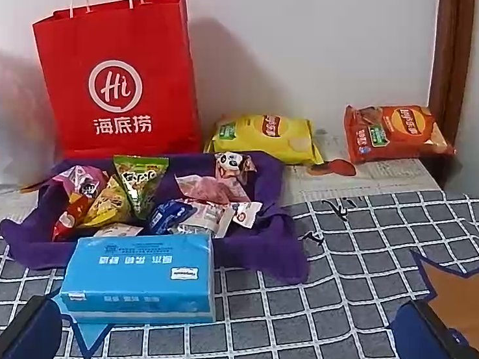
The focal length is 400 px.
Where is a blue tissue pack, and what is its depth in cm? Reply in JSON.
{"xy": [154, 280], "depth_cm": 38.1}
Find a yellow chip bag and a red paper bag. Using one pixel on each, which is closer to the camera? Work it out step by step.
Yellow chip bag: pixel (287, 139), depth ≈ 64.8 cm
Red paper bag: pixel (117, 63), depth ≈ 54.8 cm
Depths: 54.8 < 64.8
Closer to the camera: red paper bag
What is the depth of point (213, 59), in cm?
67.6
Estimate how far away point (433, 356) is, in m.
0.083
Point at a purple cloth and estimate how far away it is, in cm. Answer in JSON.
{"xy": [269, 248], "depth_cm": 45.0}
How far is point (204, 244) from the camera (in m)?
0.421
